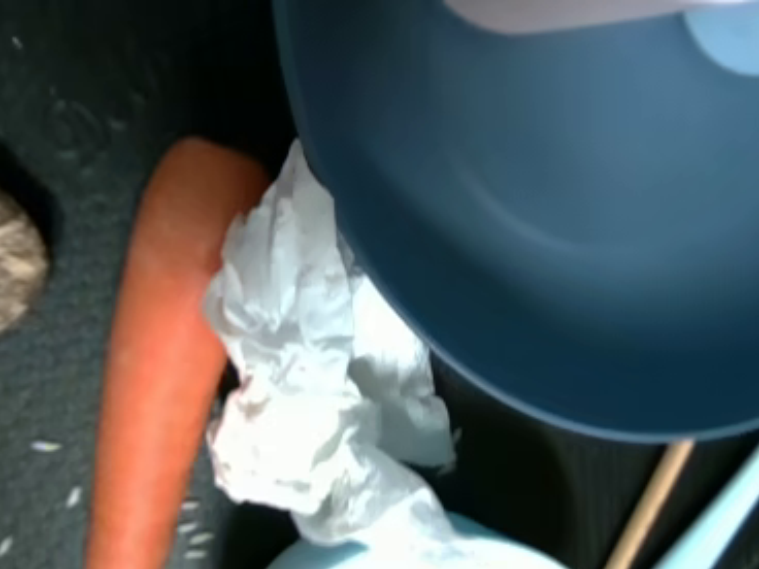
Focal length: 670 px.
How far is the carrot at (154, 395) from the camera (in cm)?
15.2
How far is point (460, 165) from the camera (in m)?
0.184
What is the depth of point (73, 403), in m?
0.177
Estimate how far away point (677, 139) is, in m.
0.198
